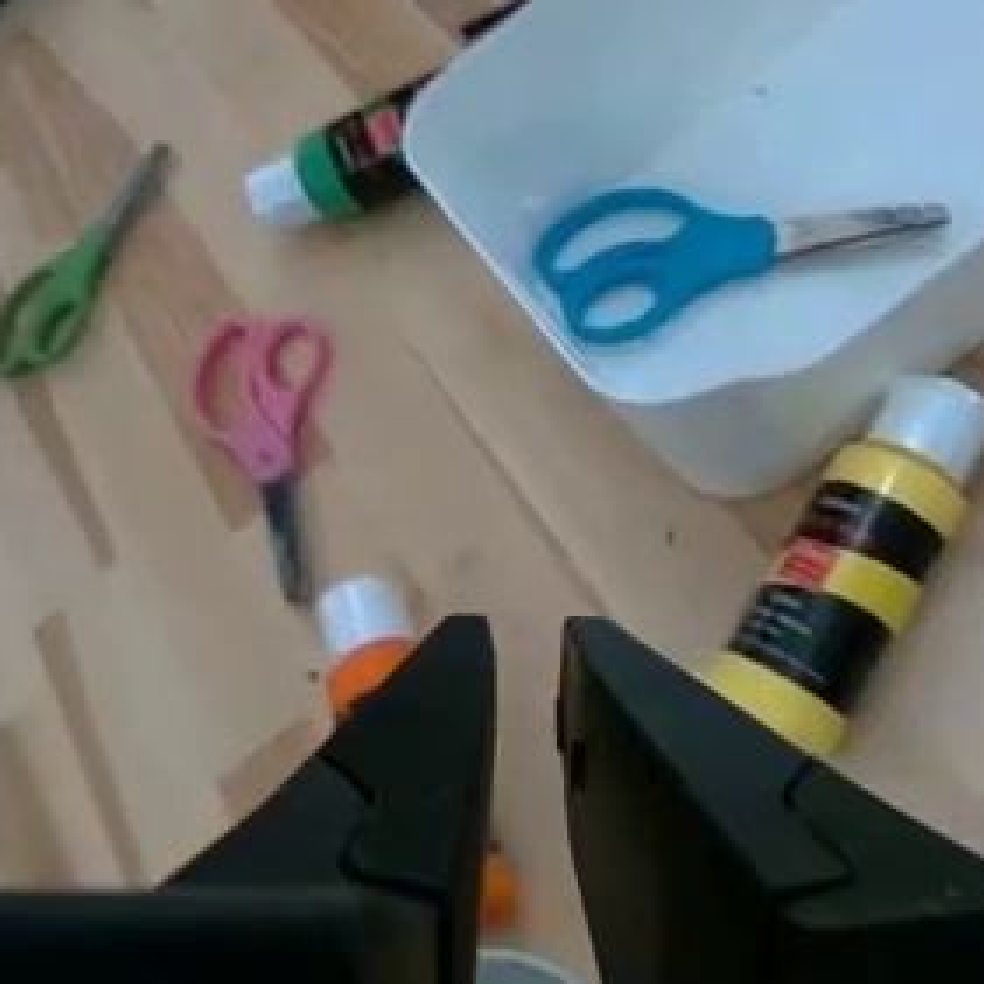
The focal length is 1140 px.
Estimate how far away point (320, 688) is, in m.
0.36
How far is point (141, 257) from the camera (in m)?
0.49
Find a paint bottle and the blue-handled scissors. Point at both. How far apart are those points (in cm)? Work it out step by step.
Paint bottle: pixel (835, 600), depth ≈ 26.9 cm
Blue-handled scissors: pixel (719, 250), depth ≈ 34.6 cm
Offset in the image plane ≈ 9.8 cm
Depth offset = 34.6 - 26.9 = 7.7 cm
Total distance = √(offset in the image plane² + depth offset²) = √(9.8² + 7.7²) = 12.5 cm
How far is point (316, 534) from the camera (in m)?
0.39
